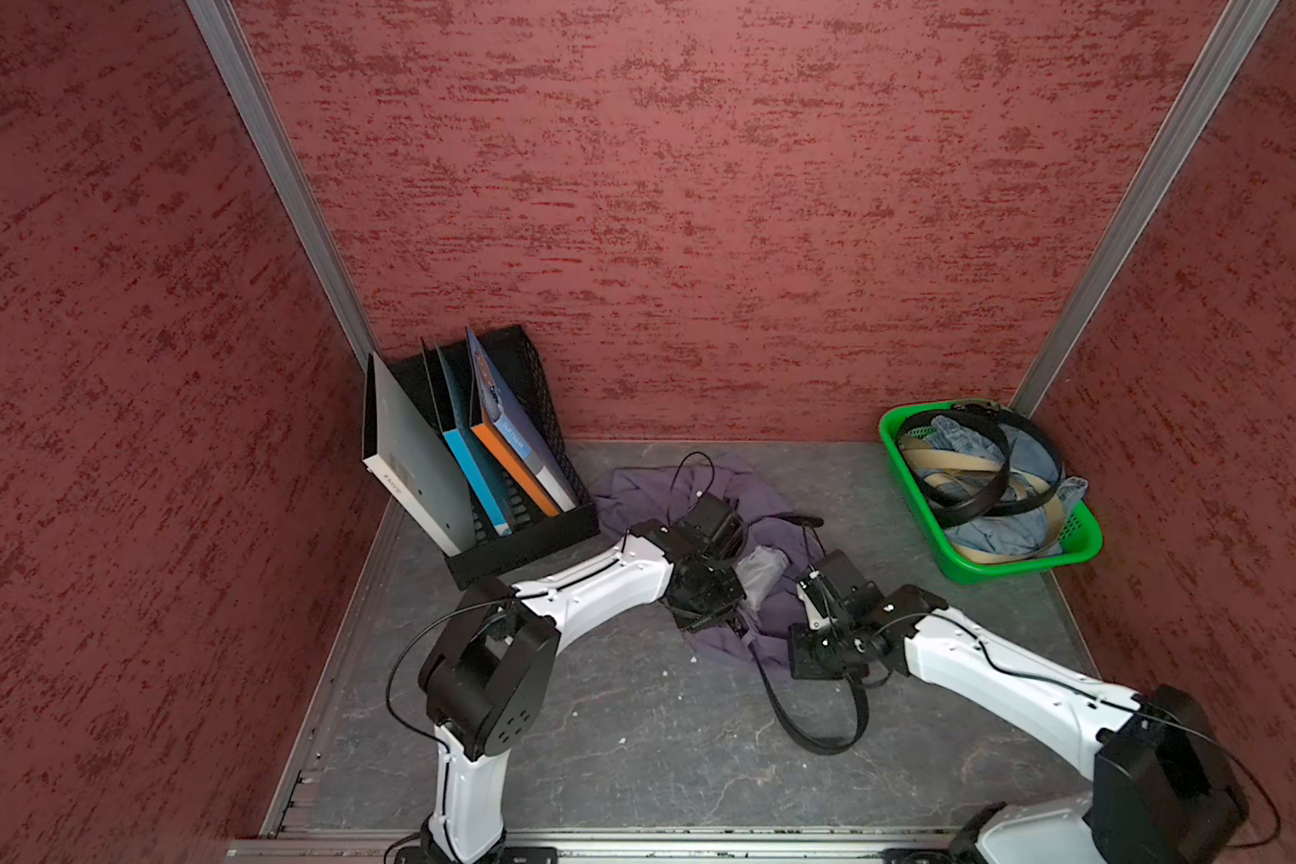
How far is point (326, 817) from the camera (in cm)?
80.3
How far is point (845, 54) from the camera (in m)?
0.748
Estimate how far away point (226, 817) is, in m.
0.774
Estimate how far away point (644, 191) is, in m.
0.876
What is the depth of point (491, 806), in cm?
62.3
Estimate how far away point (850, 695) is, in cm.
87.6
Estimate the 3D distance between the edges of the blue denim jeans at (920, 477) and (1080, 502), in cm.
24.8
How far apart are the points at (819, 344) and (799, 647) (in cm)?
56.6
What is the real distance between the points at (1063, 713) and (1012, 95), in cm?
76.1
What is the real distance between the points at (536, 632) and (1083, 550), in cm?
88.9
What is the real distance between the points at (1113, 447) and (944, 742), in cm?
52.9
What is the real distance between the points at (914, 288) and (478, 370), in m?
0.702
